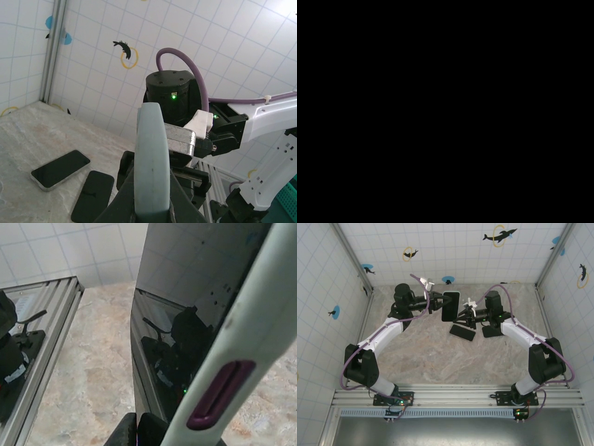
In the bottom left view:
Is the phone case at [271, 285] less than 200 mm away from the gripper tips or not?
Answer: Yes.
